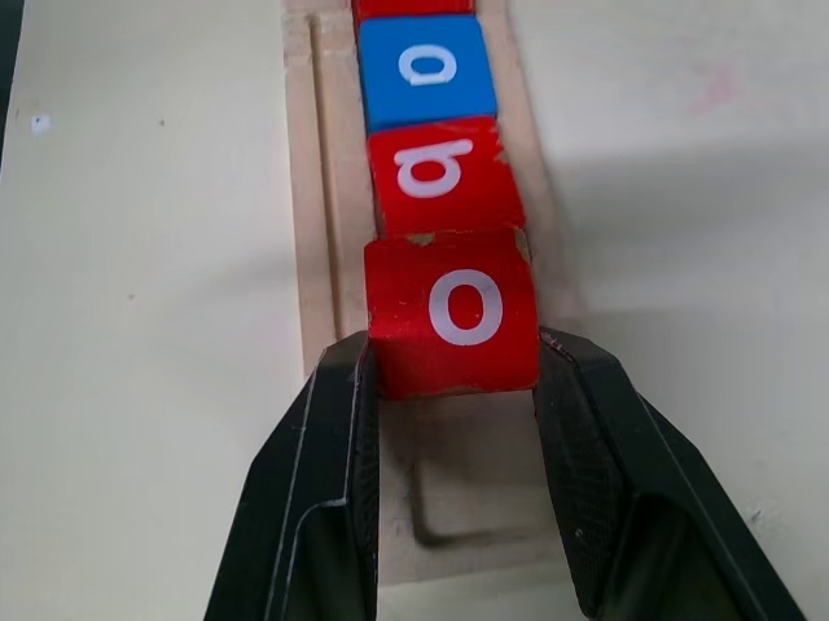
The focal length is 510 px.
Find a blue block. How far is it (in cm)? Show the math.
Position in the image: (424, 65)
Edges: (363, 77), (488, 59)
Span in pixels = √((488 − 363)² + (77 − 59)²) = 126 px
True span ≈ 3.3 cm
Depth = focal length × true span / span in pixels = 510 × 3.3 / 126 = 13.4 cm
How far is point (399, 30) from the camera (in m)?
0.14
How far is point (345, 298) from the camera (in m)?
0.12
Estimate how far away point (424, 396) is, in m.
0.09
